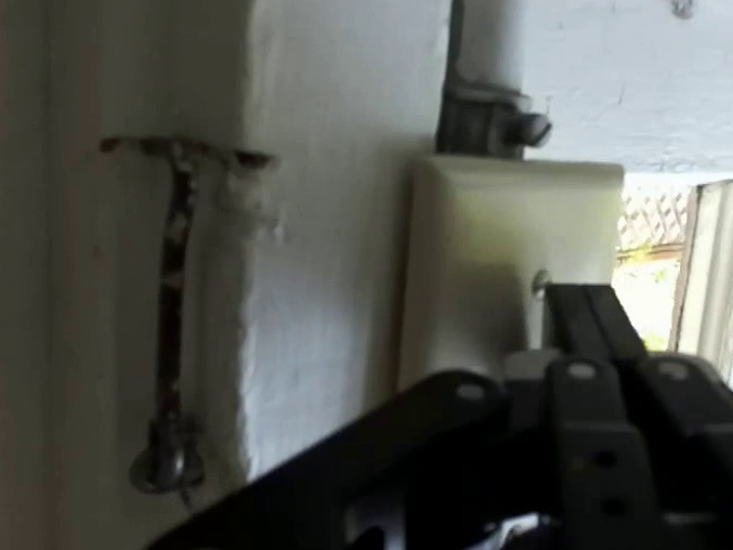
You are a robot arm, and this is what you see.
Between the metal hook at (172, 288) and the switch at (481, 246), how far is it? around 5.9 cm
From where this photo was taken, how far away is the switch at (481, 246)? around 15.7 cm
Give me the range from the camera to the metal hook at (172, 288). around 14.2 cm
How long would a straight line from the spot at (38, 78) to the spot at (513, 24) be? around 10.0 cm
